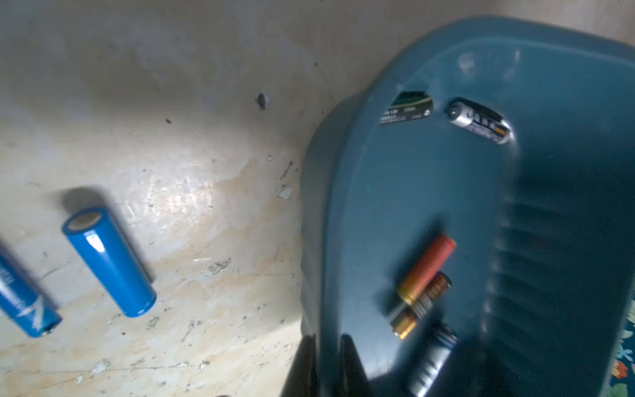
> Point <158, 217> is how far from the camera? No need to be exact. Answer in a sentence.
Point <158, 217> sits 5 in from the camera.
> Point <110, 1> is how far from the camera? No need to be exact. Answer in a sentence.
Point <110, 1> sits 3 in from the camera.
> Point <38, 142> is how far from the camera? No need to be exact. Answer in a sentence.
Point <38, 142> sits 4 in from the camera.
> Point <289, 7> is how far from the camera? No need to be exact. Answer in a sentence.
Point <289, 7> sits 4 in from the camera.
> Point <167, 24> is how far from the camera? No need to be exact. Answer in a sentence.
Point <167, 24> sits 3 in from the camera.
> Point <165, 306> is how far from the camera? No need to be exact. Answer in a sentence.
Point <165, 306> sits 6 in from the camera.
